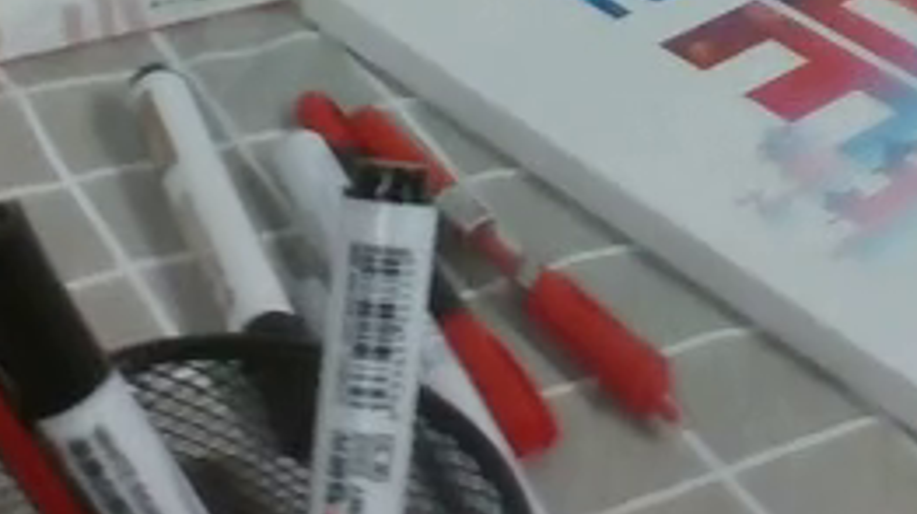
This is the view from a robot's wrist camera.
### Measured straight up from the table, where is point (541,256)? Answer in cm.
0.0

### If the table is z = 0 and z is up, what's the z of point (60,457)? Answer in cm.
10.0

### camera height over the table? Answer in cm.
32.9

